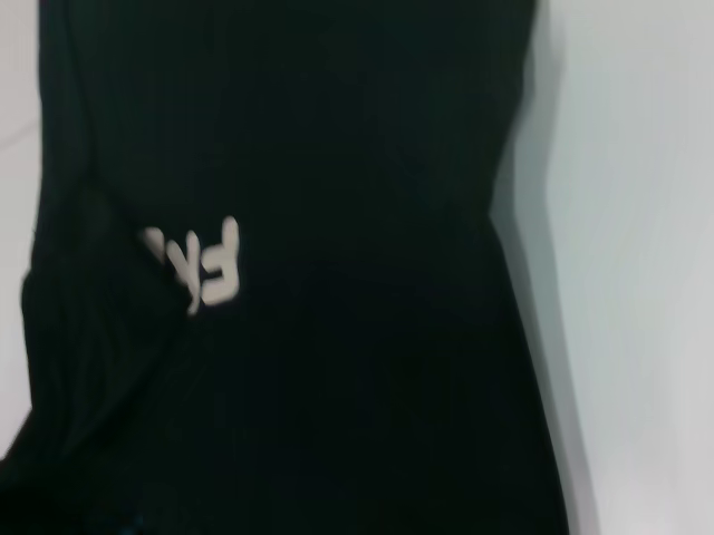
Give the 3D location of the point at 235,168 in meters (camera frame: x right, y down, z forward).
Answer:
(-0.074, -0.059, 0.394)

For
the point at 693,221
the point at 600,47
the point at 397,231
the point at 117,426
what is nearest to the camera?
the point at 693,221

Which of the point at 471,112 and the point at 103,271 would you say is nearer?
the point at 471,112

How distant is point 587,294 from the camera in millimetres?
244

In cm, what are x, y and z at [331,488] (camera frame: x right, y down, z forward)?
(-1.4, 9.9, 30.6)

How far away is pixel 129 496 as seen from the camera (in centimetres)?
40.7

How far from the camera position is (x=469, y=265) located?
0.276 meters

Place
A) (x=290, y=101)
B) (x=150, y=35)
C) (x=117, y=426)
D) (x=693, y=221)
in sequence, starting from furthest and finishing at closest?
(x=150, y=35) > (x=117, y=426) > (x=290, y=101) > (x=693, y=221)

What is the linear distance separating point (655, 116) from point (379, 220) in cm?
12.4

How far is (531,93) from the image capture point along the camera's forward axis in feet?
0.897

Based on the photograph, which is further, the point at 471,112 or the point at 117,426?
the point at 117,426

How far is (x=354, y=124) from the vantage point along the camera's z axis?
0.336 m

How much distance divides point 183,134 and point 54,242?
6.45 inches

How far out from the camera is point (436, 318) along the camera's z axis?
28.3cm

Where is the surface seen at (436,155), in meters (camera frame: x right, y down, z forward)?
(0.032, -0.050, 0.298)

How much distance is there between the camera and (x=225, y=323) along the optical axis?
37.6 centimetres

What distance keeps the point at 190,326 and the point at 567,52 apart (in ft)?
0.828

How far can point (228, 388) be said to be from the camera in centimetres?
36.5

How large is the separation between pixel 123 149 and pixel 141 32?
0.089 meters

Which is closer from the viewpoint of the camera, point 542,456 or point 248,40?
point 542,456

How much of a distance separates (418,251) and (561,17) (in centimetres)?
11.0

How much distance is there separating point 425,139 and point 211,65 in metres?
0.191

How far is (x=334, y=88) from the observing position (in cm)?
35.1
